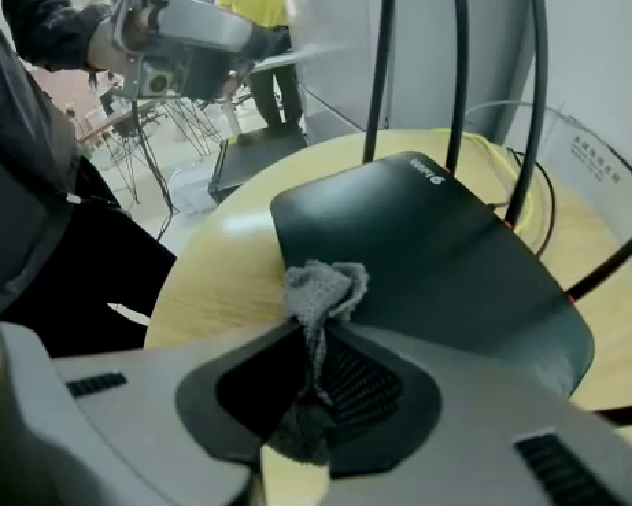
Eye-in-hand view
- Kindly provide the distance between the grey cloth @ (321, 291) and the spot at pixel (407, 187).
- 12.5 cm
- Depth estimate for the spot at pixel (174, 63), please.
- 12.7 cm
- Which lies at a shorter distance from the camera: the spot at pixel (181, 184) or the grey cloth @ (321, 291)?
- The grey cloth @ (321, 291)
